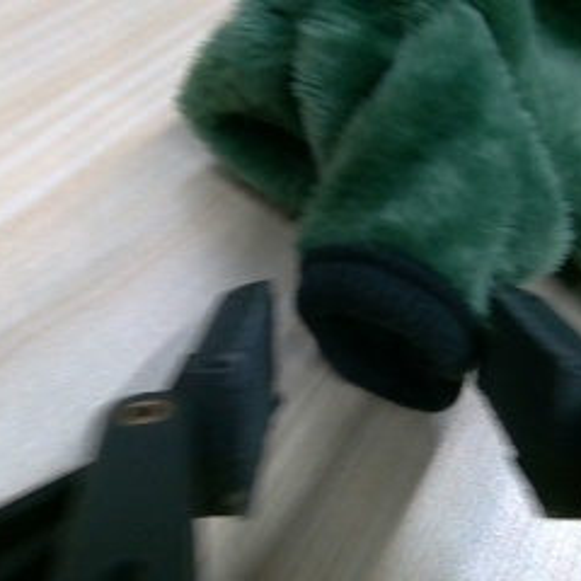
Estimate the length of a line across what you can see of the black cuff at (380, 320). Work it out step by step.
True span ≈ 3.2 cm
Edge pixels: (300, 280), (471, 366)
Span in the image = √((471 - 300)² + (366 - 280)²) = 191 px
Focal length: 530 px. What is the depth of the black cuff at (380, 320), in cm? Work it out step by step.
Depth = focal length × true span / span in the image = 530 × 3.2 / 191 = 8.9 cm
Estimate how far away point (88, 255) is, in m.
0.12
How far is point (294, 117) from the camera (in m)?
0.12
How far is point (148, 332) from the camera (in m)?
0.12
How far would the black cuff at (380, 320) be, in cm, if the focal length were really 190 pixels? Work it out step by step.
Depth = focal length × true span / span in the image = 190 × 3.2 / 191 = 3.2 cm
